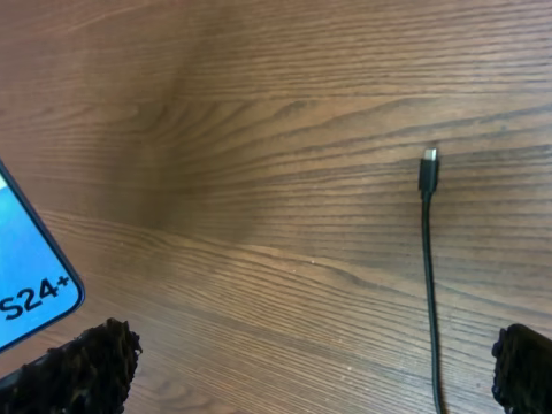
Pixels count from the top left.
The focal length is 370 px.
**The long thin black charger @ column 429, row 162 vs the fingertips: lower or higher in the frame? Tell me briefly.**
In the frame, the long thin black charger @ column 429, row 162 appears higher than the fingertips.

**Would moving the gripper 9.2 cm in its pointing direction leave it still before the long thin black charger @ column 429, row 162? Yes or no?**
yes

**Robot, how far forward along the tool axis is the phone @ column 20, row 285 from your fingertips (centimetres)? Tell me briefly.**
4.5 cm forward.

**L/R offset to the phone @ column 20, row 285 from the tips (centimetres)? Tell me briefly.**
About 11.7 cm left, I think.

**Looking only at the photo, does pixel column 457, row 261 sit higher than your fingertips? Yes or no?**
Yes.

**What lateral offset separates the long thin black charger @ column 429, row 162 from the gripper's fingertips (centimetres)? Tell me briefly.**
Probably 6.7 cm right.

